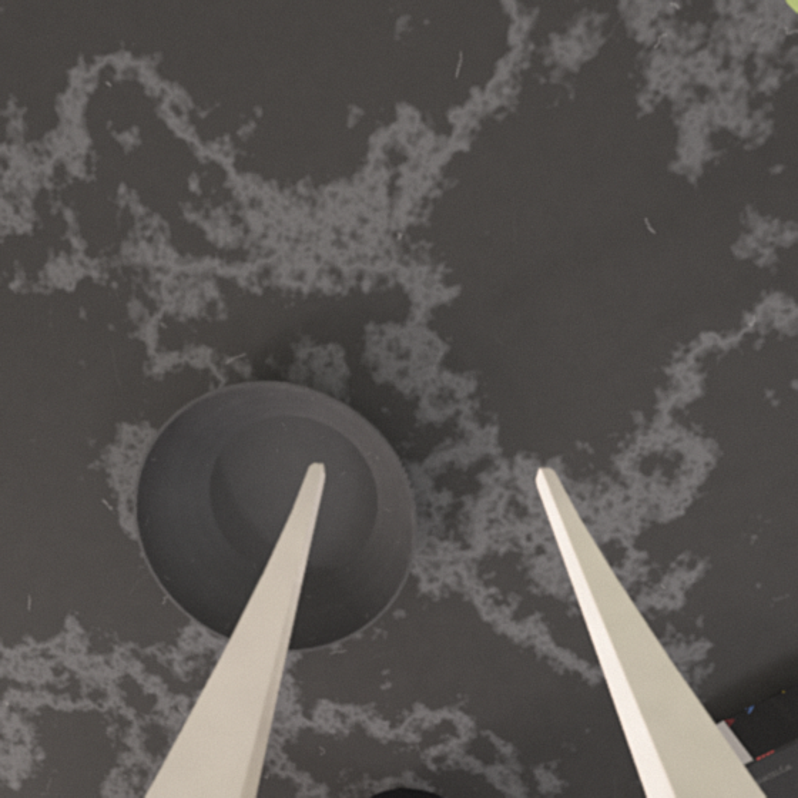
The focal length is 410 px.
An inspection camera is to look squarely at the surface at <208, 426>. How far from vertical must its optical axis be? 46°
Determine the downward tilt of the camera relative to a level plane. 80°
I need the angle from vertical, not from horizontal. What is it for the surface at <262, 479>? 90°
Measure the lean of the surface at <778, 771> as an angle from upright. 90°
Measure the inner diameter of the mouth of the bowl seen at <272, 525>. 11 centimetres
